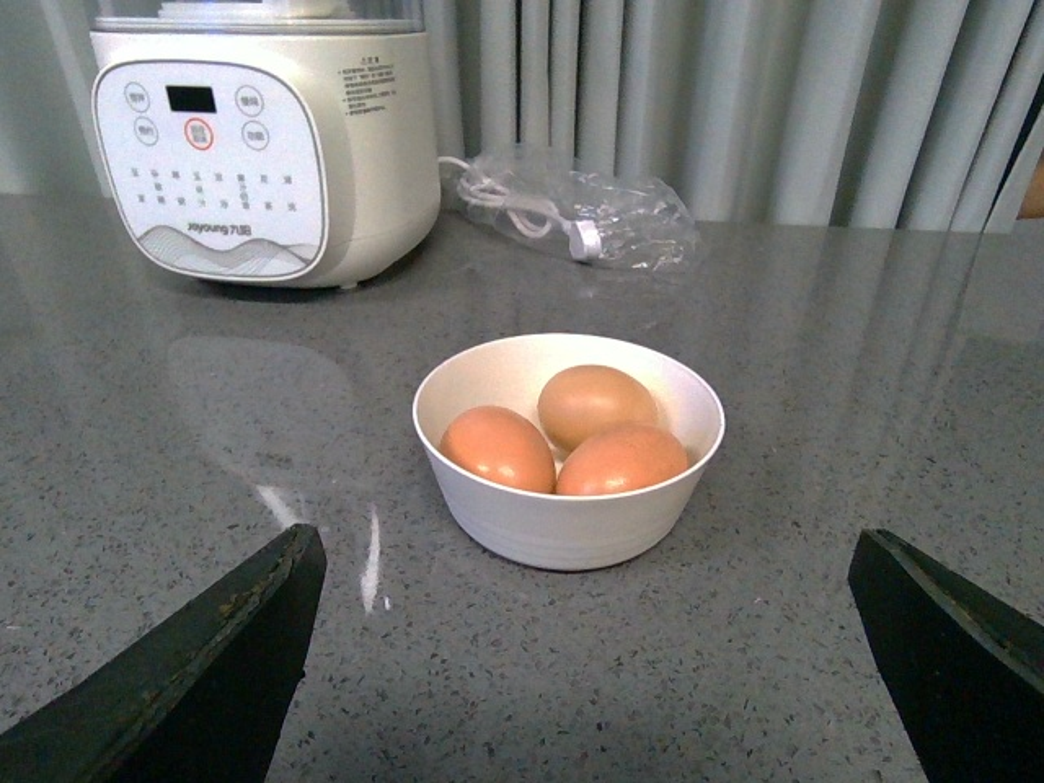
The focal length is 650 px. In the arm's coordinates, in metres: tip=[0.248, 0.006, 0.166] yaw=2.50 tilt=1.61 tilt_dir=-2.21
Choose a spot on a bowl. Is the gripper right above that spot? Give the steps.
Bowl: pixel (545, 530)
Where the gripper would land: below the picture
Offset right in the picture ≈ -0.003 m
Offset up in the picture ≈ 0.093 m
Picture right, in the arm's axes = (cos(yaw), sin(yaw)) = (cos(2.50), sin(2.50)) = (-0.801, 0.598)
Picture up, in the arm's axes = (-sin(yaw), cos(yaw)) = (-0.598, -0.801)
Move = offset right × picture right + offset up × picture up = -0.003 × (-0.801, 0.598) + 0.093 × (-0.598, -0.801) = (-0.053, -0.076) m
New position = tip + move = (0.248, 0.006) + (-0.053, -0.076) = (0.195, -0.070) m
Distance to move = √((-0.053)² + (-0.076)²) = 0.093 m
Lined up (within 0.02 m)? 0.093 ≥ 0.02, so no
